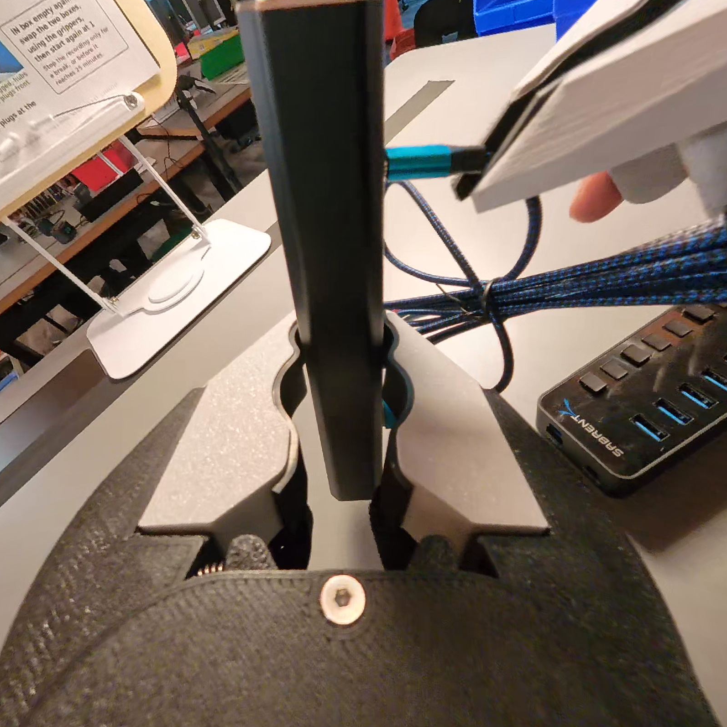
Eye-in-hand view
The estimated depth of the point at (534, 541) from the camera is 64mm.
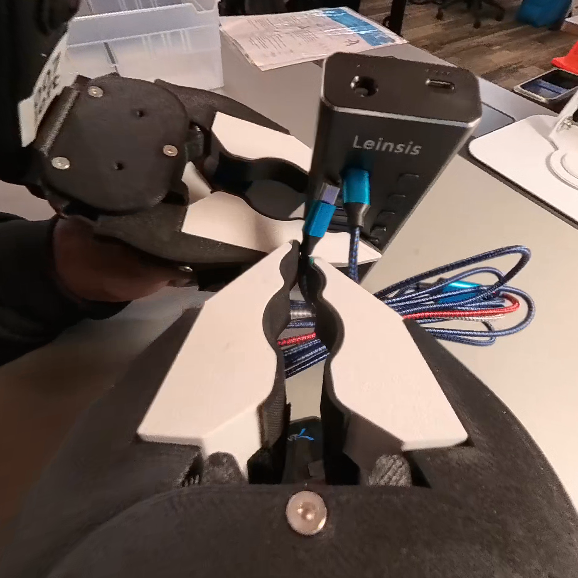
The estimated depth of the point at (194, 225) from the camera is 150mm.
